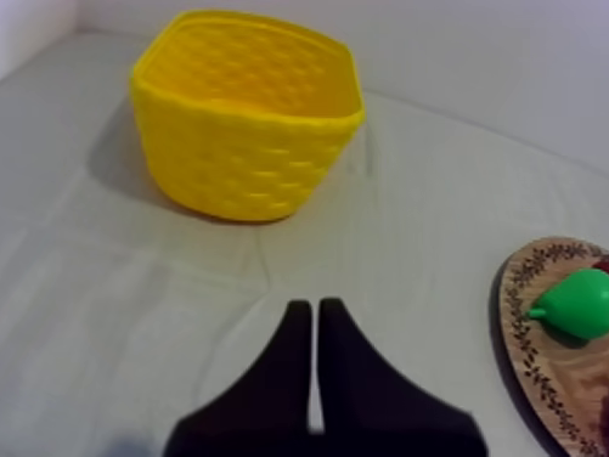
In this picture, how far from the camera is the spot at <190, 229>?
around 39.9 cm
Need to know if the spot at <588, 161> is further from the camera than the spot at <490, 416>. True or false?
true
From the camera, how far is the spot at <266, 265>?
around 38.8 cm
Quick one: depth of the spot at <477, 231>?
around 49.1 cm
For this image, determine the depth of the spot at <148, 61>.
around 37.2 cm
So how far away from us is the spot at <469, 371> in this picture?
around 34.7 cm
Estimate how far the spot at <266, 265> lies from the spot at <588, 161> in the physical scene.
around 63.2 cm
